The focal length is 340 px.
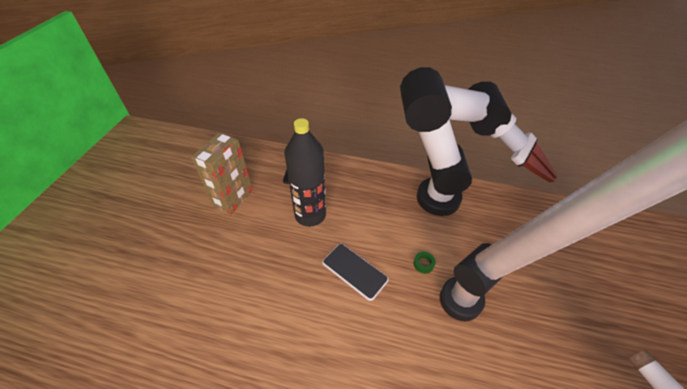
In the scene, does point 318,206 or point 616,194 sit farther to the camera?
point 318,206

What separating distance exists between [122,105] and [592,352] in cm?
152.4

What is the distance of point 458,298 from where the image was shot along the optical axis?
73.3cm

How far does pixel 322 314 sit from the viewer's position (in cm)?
76.4

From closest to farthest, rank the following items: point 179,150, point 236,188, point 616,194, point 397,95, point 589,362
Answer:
1. point 616,194
2. point 589,362
3. point 236,188
4. point 179,150
5. point 397,95

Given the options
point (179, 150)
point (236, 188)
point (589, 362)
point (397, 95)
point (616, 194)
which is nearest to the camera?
point (616, 194)

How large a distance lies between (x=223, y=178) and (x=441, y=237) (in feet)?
1.899

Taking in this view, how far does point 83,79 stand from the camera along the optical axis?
3.392 ft

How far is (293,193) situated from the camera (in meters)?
0.830

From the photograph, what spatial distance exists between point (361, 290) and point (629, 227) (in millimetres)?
762

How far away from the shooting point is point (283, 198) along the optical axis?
97.8 cm

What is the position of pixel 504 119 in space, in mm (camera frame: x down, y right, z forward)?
(-183, 393, 833)

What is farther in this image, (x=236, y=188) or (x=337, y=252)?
(x=236, y=188)

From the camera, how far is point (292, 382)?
0.675m

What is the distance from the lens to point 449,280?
2.566 ft

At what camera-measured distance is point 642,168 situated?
0.348 m

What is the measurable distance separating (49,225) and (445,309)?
1.034 meters

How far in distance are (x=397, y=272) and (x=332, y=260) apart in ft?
0.528

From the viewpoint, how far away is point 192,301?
77.8cm

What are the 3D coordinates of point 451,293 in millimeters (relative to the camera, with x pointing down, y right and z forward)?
(222, 241, 762)

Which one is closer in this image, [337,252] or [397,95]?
[337,252]

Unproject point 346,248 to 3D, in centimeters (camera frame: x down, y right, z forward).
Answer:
(13.7, 0.7, 86.5)

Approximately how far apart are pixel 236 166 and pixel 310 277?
1.119 ft
